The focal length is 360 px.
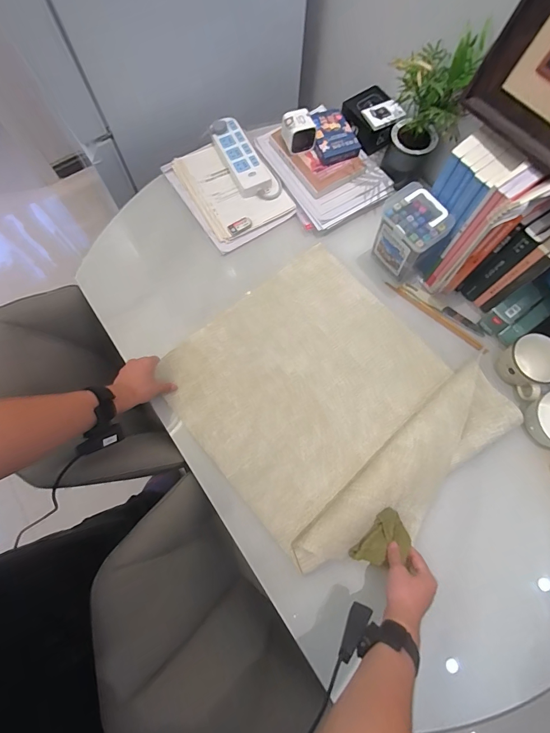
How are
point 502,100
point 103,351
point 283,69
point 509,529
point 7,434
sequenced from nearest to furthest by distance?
point 7,434 → point 502,100 → point 509,529 → point 103,351 → point 283,69

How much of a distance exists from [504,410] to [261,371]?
0.481 m

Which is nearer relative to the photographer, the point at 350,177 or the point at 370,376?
the point at 370,376

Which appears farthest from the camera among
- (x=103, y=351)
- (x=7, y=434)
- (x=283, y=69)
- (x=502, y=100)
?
(x=283, y=69)

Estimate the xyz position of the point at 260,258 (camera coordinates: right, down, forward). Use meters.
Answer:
(-0.033, -0.250, 0.835)

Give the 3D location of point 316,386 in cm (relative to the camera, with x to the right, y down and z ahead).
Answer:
(8.7, 4.3, 74.9)

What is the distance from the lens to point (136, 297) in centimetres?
80.3

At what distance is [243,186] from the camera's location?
0.874 meters

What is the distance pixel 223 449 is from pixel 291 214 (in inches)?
22.31

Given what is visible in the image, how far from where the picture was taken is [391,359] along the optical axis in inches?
30.22

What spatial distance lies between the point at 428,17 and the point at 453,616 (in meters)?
1.503

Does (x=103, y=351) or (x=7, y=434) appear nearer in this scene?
(x=7, y=434)

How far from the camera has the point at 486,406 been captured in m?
0.713

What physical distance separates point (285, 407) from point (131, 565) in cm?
37.7

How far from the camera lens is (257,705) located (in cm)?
51.8

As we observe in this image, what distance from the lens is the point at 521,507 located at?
714mm

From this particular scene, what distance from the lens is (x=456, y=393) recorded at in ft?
2.242

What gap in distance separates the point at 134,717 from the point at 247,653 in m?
0.234

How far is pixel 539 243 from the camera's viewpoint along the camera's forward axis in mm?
609

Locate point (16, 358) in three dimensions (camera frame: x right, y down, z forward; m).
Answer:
(-0.516, -0.016, 0.719)

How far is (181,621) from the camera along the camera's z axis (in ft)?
1.926

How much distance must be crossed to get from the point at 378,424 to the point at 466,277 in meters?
0.368

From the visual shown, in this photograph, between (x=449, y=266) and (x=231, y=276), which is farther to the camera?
(x=231, y=276)
